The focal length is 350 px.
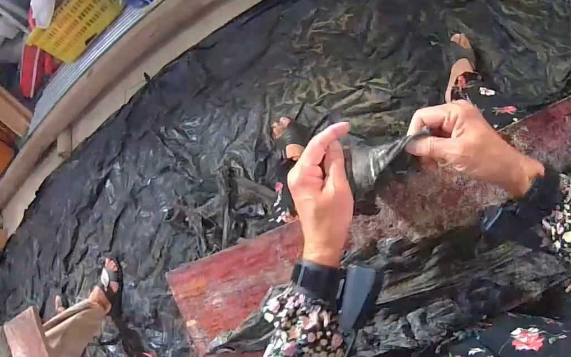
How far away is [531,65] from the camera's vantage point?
745 millimetres

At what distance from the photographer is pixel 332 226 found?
33.5 centimetres

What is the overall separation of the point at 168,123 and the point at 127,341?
838mm

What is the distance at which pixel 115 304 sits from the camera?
3.756 ft

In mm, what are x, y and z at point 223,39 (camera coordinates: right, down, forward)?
(-250, -527, 1238)

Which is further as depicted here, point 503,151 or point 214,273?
point 214,273

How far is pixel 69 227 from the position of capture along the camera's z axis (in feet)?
4.438

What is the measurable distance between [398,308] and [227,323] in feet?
0.877

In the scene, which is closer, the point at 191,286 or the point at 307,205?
the point at 307,205

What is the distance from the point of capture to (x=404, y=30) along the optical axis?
0.947 metres

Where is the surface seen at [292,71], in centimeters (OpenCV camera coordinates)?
(1.6, -34.3, 107.1)

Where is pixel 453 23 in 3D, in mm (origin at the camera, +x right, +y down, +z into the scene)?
(497, -475, 879)

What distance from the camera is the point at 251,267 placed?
0.508 metres

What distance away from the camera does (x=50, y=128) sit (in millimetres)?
1548

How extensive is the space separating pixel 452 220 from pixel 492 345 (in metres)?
0.191

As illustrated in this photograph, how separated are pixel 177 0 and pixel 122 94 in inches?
18.49

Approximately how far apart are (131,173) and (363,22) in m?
1.008

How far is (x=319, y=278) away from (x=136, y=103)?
4.143ft

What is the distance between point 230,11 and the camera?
48.49 inches

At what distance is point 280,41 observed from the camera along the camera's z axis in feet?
3.678

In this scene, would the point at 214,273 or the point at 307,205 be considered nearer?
the point at 307,205
